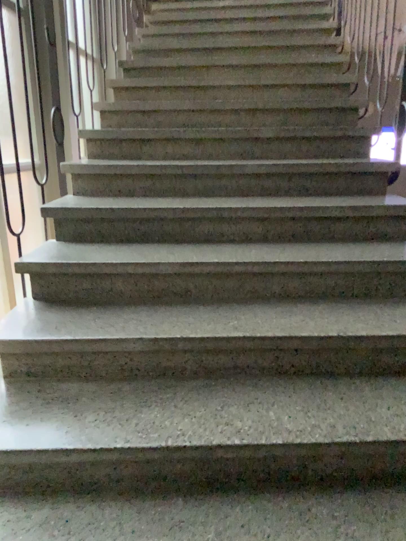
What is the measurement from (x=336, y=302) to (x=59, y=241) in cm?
120

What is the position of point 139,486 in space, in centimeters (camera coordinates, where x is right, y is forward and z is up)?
(-17, 119, -59)

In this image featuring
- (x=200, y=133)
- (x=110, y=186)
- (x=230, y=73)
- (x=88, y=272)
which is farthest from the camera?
(x=230, y=73)

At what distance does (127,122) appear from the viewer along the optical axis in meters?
2.62

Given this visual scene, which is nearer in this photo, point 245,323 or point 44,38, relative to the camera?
point 245,323

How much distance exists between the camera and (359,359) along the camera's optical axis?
56.5 inches

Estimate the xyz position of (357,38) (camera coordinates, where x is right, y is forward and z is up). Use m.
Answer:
(1.01, 2.89, 1.47)

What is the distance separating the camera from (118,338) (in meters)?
1.38

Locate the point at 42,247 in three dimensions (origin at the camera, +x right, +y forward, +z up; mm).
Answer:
(-659, 1836, 71)

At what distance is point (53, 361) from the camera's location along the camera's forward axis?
56.6 inches

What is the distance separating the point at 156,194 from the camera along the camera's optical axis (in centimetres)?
207

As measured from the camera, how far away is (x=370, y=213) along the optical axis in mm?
1891

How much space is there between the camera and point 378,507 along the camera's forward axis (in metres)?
1.13

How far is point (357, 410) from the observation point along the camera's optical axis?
1263 millimetres

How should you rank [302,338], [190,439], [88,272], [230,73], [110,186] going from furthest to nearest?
[230,73], [110,186], [88,272], [302,338], [190,439]

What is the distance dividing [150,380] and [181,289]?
1.26ft

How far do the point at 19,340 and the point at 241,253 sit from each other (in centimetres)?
82

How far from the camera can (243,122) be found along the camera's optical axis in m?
2.56

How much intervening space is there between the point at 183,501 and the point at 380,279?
40.9 inches

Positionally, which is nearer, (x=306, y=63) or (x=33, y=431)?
(x=33, y=431)

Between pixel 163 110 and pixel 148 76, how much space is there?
433mm

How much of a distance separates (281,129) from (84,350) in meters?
1.70

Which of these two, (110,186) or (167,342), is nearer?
(167,342)
